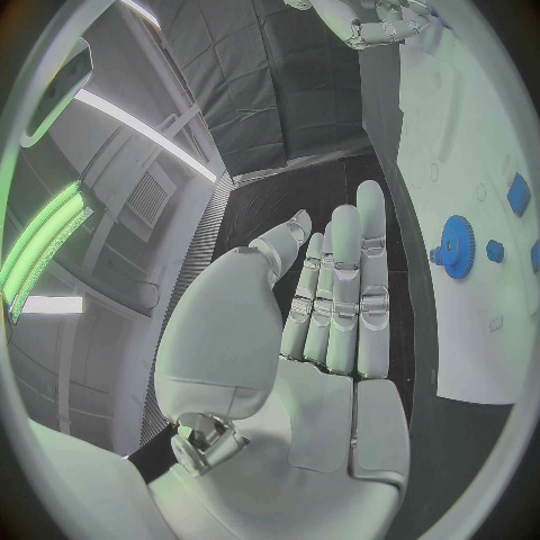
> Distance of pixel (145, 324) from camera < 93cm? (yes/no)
No.
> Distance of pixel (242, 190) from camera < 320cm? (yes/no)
Yes.
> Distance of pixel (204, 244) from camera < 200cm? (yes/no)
Yes.
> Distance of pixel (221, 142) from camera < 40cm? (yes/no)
No.
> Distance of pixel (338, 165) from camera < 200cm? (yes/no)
Yes.
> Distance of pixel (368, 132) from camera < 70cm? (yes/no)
Yes.
